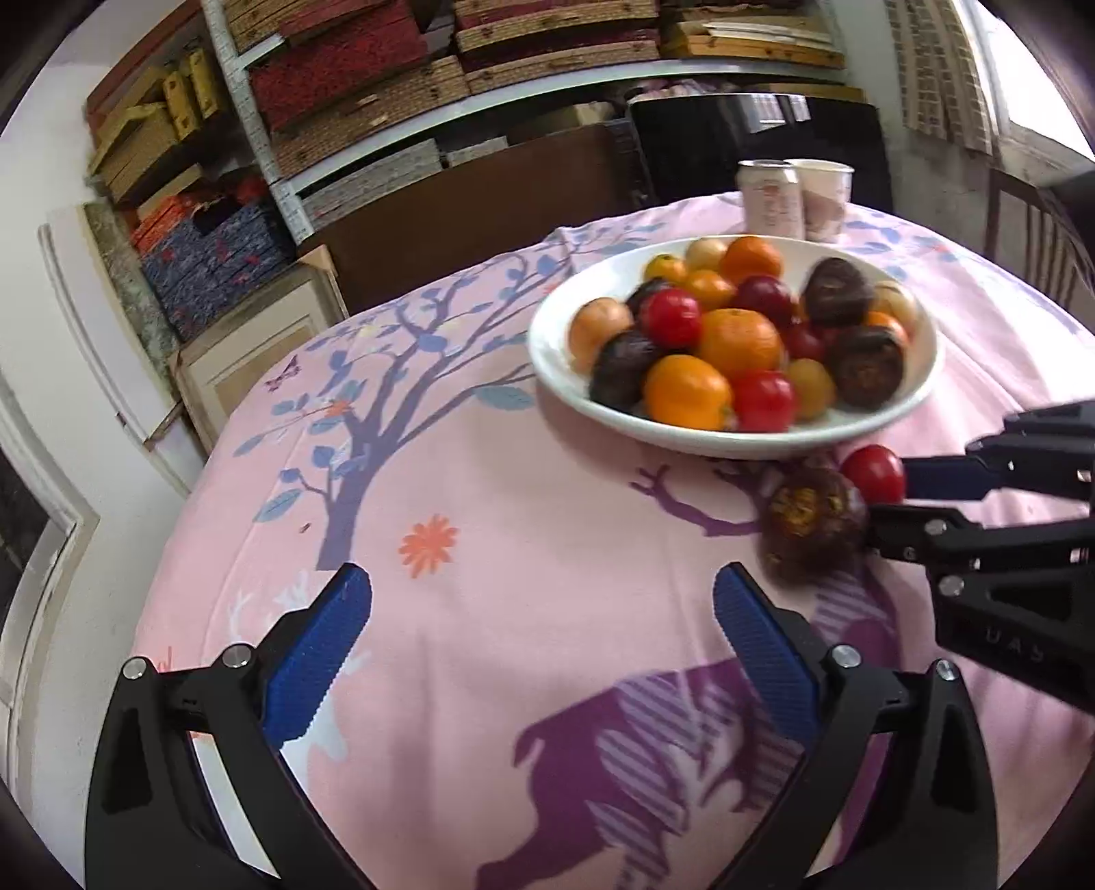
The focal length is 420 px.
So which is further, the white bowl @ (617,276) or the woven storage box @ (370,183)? The woven storage box
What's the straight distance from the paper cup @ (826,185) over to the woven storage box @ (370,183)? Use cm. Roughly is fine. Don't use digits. One hundred seven centimetres
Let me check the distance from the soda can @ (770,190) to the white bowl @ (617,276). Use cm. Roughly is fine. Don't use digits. Nineteen centimetres
